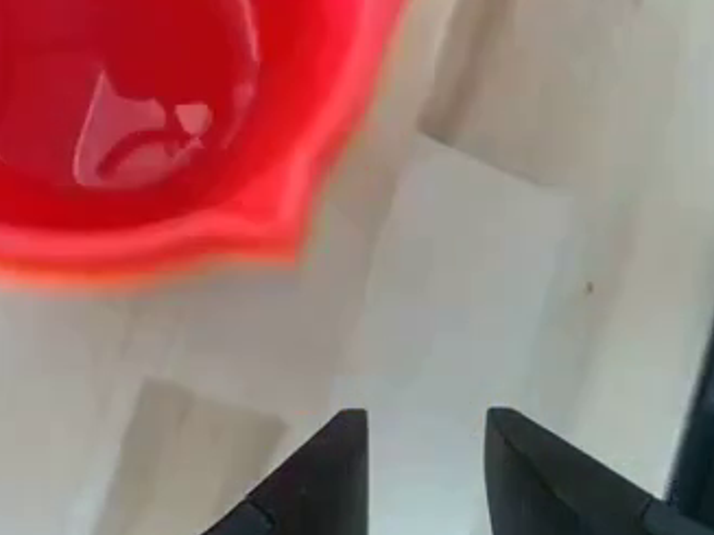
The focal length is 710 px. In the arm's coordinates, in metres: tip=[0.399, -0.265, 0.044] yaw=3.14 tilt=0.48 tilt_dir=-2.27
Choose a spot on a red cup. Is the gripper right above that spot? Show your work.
Red cup: at (55, 97)
Going straight down, the gripper lands at: (344, 410)
Error right in the image ≈ -0.059 m
Error up in the image ≈ 0.062 m
Image right, in the arm's axes = (cos(yaw), sin(yaw)) = (cos(3.14), sin(3.14)) = (-1.000, 0.002)
Image up, in the arm's axes = (-sin(yaw), cos(yaw)) = (-0.002, -1.000)
Move = error right * image right + error up * image up = -0.059 * (-1.000, 0.002) + 0.062 * (-0.002, -1.000) = (0.059, -0.062) m
New position = tip + move = (0.399, -0.265) + (0.059, -0.062) = (0.458, -0.327) m
Distance to move = sqrt(0.059^2 + (-0.062)^2) = 0.086 m
Lined up (within 0.02 m)? 0.086 >= 0.02, so no
